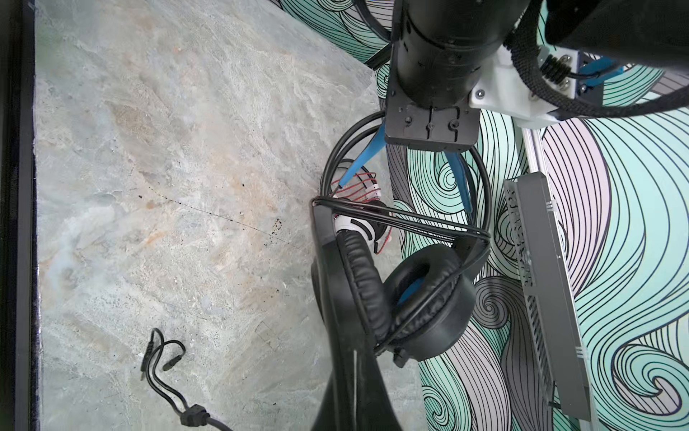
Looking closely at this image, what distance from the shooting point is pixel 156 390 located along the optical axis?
307 millimetres

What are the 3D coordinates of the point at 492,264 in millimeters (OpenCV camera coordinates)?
(357, 128, 629)

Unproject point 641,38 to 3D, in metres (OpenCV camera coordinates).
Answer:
(0.099, -0.056, 0.083)

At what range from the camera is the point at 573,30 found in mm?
88

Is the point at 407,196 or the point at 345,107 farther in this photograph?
the point at 407,196

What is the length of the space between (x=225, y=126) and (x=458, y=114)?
40.1cm

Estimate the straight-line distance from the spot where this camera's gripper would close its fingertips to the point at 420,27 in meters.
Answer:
0.134

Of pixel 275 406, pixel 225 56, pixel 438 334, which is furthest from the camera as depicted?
pixel 225 56

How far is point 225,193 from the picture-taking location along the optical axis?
0.408m

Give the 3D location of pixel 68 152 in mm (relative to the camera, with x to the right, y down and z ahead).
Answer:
(-337, -65, 286)

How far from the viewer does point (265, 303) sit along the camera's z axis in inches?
16.81

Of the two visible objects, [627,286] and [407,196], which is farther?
[407,196]

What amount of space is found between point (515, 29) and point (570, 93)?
0.269ft

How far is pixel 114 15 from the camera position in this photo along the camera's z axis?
1.109 ft

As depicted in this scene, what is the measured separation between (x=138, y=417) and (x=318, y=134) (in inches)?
21.05

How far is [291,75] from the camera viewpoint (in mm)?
556

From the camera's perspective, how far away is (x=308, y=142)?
56.2cm

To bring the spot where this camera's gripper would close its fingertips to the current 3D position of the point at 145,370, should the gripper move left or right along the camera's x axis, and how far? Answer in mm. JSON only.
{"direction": "left", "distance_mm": 261}

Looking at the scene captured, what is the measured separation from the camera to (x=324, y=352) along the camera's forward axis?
501mm

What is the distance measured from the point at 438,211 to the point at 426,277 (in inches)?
21.30

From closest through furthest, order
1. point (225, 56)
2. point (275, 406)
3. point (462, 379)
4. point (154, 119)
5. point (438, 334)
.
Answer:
point (438, 334)
point (154, 119)
point (275, 406)
point (225, 56)
point (462, 379)

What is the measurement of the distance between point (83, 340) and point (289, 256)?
0.906ft

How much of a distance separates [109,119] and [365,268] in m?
0.383

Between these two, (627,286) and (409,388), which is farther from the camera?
(409,388)

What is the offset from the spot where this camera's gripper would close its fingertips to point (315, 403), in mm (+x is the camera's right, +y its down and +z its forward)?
(-73, 295, 373)

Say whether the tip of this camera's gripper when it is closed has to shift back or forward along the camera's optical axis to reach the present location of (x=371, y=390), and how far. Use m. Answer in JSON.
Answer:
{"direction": "back", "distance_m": 0.023}

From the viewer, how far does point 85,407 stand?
10.42 inches
